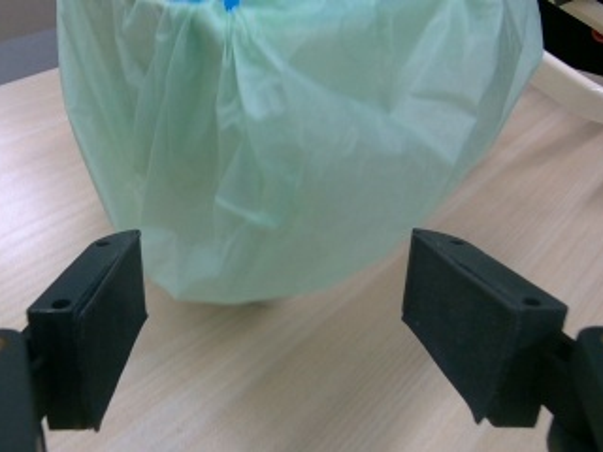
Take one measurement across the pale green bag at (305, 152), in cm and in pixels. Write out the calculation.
Physical size ≈ 15.4 cm
Opposite edges: (81, 152), (485, 152)
Size in the image = 485 − 81 = 404 px
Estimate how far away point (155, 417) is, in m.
0.181
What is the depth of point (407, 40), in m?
0.122
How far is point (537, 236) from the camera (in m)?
0.253
